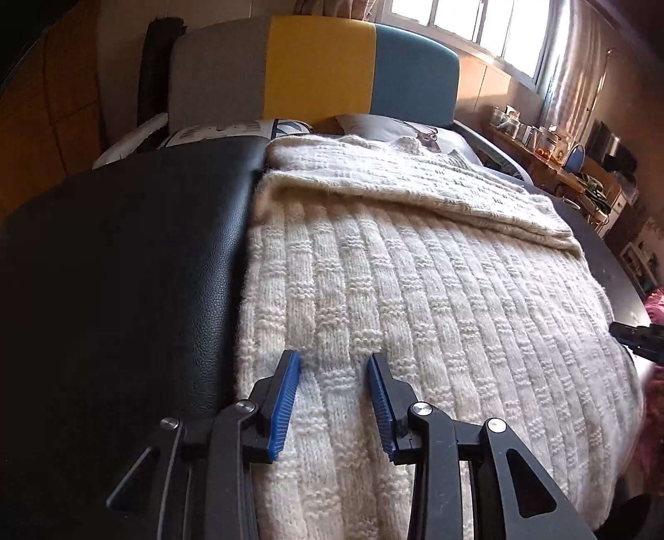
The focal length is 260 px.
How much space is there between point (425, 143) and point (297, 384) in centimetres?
81.1

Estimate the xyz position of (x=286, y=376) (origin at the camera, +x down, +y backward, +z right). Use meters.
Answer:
(0.034, -0.099, -0.018)

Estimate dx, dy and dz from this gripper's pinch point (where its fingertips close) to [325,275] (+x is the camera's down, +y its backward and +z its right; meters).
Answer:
(-0.045, -0.028, -0.004)

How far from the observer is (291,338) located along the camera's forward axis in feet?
0.419

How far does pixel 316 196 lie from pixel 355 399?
0.164 metres

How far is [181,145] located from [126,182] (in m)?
0.129

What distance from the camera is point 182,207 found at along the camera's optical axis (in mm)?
223

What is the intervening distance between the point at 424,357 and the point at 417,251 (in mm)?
91

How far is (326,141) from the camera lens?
0.269 meters

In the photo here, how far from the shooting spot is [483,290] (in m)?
0.175

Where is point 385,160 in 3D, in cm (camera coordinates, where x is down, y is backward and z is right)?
(-14.8, -25.8, 6.2)

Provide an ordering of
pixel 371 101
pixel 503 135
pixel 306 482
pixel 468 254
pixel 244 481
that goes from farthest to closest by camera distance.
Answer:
pixel 503 135 > pixel 371 101 > pixel 468 254 > pixel 306 482 > pixel 244 481

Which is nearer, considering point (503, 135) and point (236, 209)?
point (236, 209)

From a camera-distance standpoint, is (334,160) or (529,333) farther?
(334,160)

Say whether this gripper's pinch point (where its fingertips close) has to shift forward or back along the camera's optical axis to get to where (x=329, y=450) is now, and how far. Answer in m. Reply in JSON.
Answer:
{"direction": "back", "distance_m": 0.036}

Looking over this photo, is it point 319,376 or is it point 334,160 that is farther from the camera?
point 334,160

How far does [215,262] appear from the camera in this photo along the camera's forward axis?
180 mm

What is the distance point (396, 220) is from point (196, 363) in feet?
0.614

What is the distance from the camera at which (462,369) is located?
0.421 ft

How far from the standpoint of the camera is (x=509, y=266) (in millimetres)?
204

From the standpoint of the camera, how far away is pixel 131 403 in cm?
10.6

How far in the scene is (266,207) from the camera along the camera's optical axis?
0.617 ft

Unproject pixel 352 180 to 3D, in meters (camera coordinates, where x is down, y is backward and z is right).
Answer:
(-0.096, -0.207, 0.018)

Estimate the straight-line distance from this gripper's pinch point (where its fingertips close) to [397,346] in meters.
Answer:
0.037

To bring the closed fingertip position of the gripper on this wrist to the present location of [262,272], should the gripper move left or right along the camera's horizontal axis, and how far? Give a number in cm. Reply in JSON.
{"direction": "left", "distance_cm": 4.3}

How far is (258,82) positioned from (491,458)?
3.244 ft

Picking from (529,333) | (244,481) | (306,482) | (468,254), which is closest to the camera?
(244,481)
